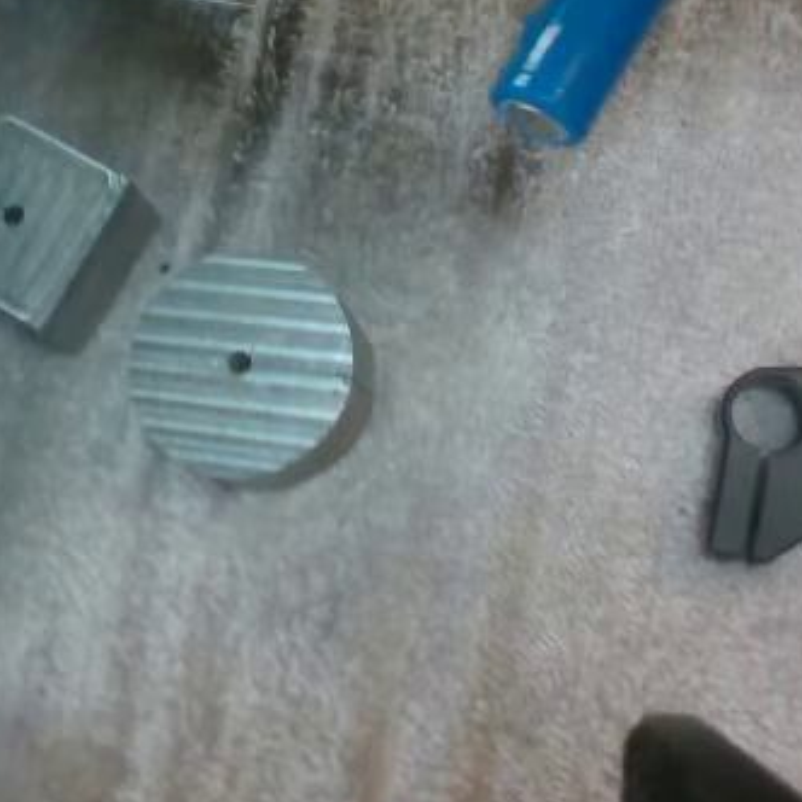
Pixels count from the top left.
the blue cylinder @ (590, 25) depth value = 24.4 centimetres.
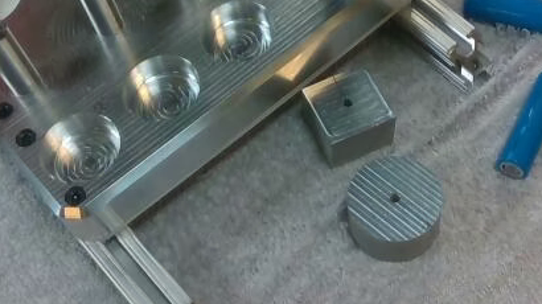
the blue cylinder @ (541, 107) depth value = 44.7 centimetres.
